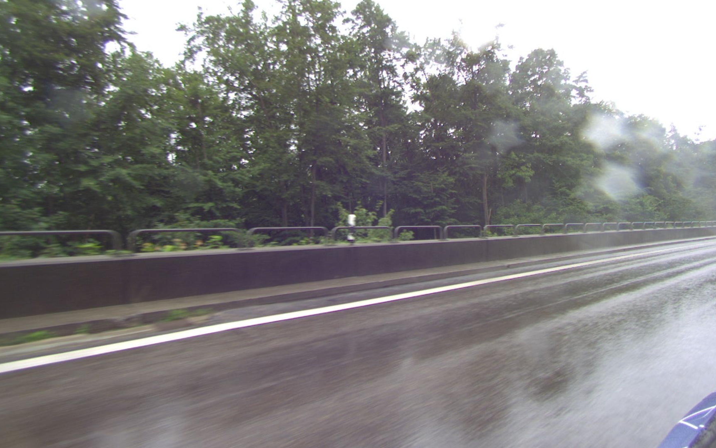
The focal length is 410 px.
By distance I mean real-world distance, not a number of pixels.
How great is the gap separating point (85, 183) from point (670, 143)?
7337cm

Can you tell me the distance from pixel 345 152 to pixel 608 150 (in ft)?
116

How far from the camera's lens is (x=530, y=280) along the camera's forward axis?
382 inches

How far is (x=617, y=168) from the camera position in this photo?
48.1 meters

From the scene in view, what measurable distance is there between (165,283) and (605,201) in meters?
38.4

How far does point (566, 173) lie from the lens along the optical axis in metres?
40.1

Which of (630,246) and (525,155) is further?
(525,155)

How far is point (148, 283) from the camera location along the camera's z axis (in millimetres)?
6606

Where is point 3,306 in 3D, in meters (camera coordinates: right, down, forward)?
(-4.63, 1.03, 5.44)

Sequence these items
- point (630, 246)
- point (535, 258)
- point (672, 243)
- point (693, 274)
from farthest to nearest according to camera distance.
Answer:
point (672, 243) > point (630, 246) > point (535, 258) > point (693, 274)

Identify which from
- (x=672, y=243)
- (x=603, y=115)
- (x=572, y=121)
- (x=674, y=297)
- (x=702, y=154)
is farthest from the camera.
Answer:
(x=702, y=154)

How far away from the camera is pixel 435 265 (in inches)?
444

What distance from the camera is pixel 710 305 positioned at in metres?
7.09

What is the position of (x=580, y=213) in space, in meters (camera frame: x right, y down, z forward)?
(18.90, -0.84, 35.02)

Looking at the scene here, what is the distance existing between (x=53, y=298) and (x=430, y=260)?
8178 mm

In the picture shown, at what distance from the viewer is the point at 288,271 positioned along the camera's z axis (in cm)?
828

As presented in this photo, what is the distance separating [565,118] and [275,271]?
129ft

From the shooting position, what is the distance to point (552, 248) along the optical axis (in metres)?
15.6

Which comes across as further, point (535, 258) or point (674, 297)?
point (535, 258)

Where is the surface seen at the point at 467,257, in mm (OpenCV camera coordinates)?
(3216, 944, 12144)

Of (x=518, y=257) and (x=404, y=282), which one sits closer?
(x=404, y=282)

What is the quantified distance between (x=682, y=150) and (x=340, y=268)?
221ft

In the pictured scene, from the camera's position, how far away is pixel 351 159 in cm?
2342
